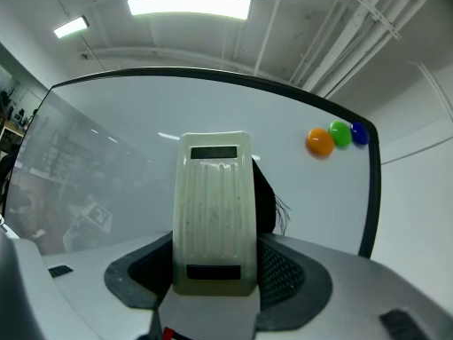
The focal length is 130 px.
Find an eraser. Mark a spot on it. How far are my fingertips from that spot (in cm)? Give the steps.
Where the fingertips would meet: at (205, 232), depth ≈ 10.7 cm
Eraser: at (212, 208), depth ≈ 8.3 cm
Ahead = object depth − fingertip depth = 8.3 − 10.7 = -2.4 cm
Right of the fingertips ≈ 0.6 cm
Down from the fingertips ≈ -2.8 cm
Straight-line distance = √(ahead² + right² + down²) = √((-2.4)² + 0.6² + (-2.8)²) = 3.7 cm
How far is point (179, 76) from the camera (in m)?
0.175
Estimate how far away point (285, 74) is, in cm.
160.0
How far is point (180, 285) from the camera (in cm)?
6.9
